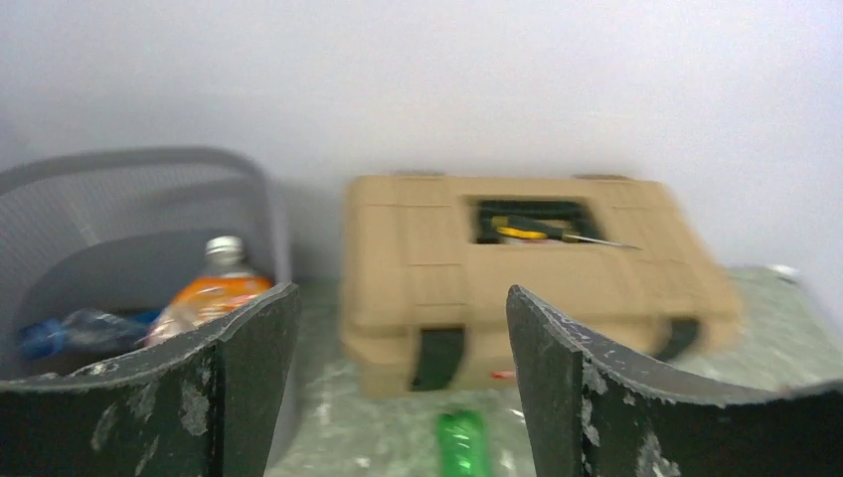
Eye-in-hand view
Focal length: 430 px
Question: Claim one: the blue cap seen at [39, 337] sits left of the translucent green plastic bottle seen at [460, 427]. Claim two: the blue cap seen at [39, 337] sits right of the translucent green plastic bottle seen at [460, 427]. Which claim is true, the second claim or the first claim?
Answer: the first claim

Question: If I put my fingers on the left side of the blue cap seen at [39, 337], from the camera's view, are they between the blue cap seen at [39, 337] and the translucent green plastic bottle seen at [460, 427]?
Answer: no

